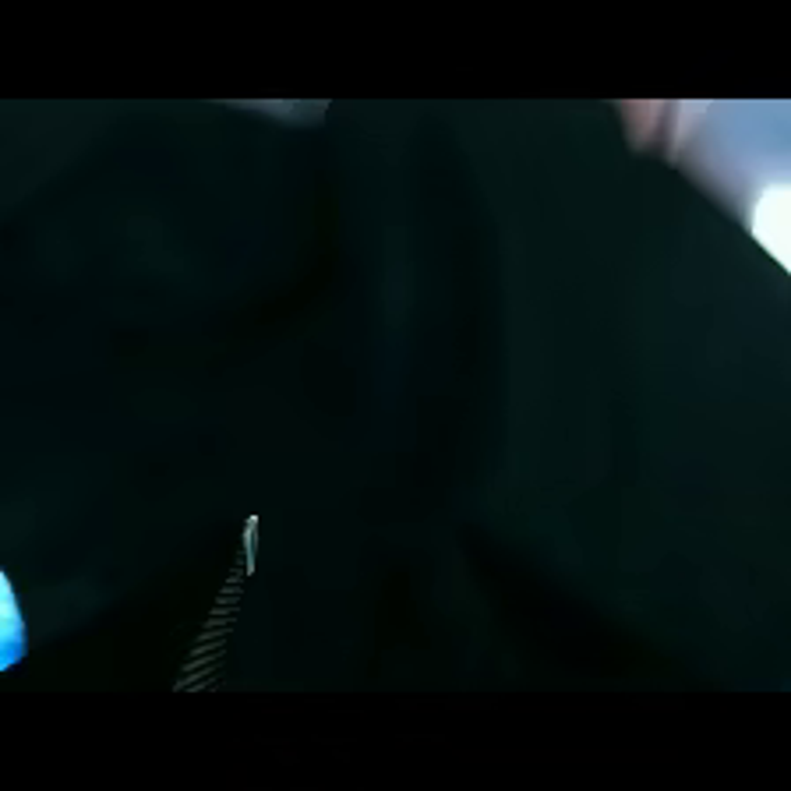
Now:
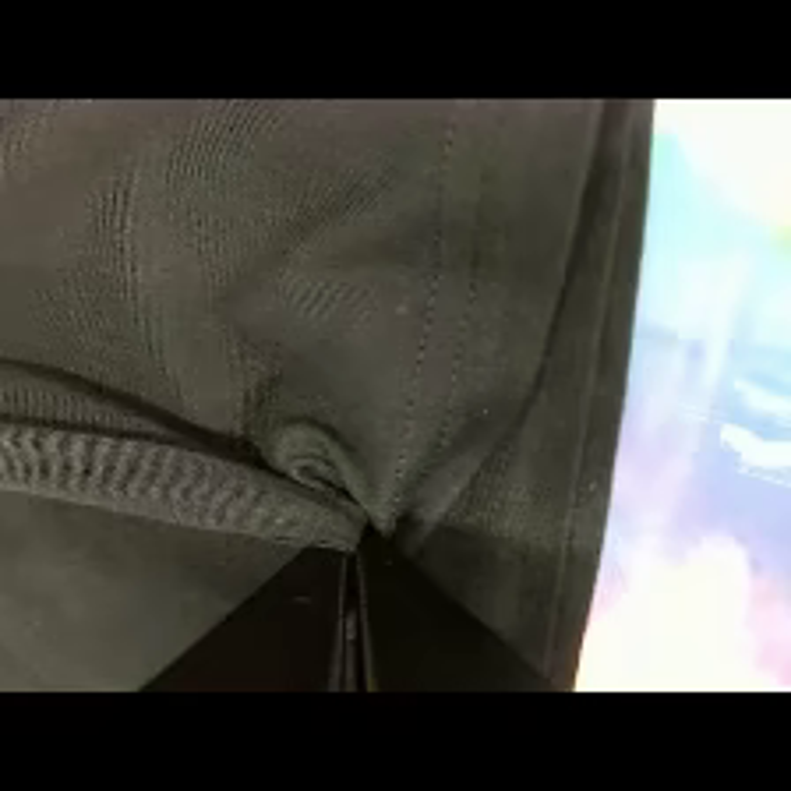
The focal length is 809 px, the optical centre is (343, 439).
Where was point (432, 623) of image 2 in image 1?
on the gripper
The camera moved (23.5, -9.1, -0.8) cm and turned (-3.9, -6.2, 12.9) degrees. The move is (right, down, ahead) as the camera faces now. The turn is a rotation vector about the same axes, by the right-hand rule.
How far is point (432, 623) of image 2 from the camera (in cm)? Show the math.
Same point in image 1: it moves with the camera, so can't triangulate
Depth ≈ 14.0 cm
